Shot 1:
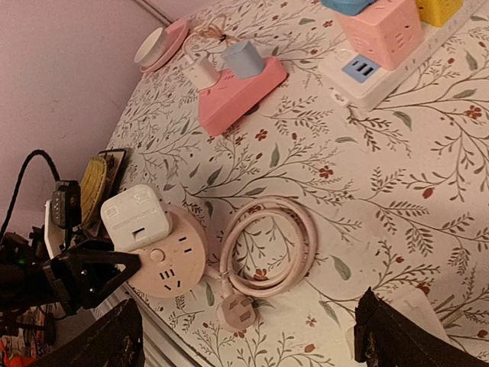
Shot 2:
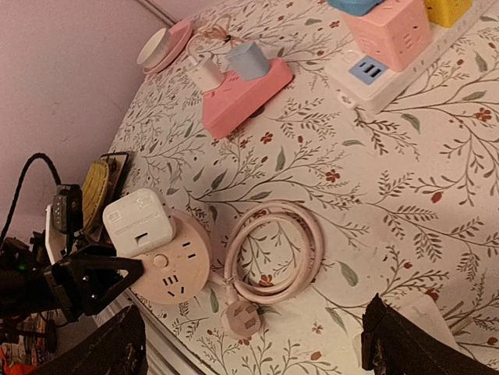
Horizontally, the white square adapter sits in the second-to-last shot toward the left.
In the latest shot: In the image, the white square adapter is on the left.
